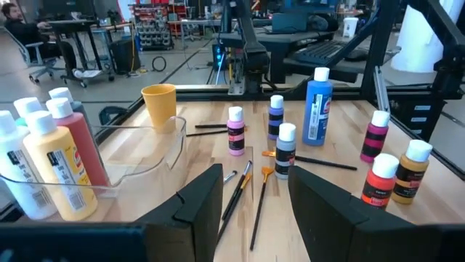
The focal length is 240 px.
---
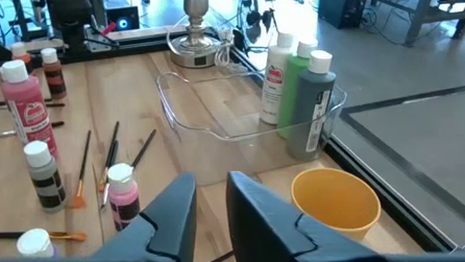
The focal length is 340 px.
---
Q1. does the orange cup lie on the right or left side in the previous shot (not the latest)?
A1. Left

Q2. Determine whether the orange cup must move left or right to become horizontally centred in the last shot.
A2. Left

